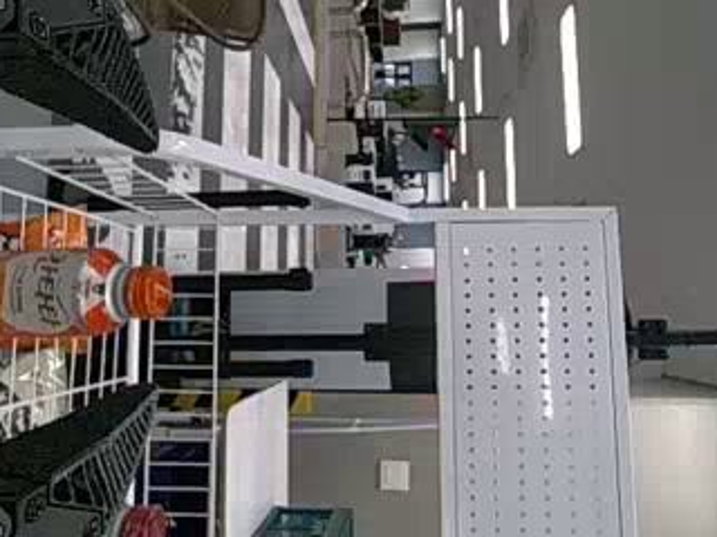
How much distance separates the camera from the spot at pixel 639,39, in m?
Around 2.960 metres
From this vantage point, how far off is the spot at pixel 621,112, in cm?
Around 317.2 centimetres
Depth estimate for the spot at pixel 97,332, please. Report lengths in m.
Around 0.330 metres
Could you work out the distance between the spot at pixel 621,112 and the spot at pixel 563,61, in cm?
Around 121.9 centimetres
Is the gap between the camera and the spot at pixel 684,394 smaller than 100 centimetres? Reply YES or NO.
NO
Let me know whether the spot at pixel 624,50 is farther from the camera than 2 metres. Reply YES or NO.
YES
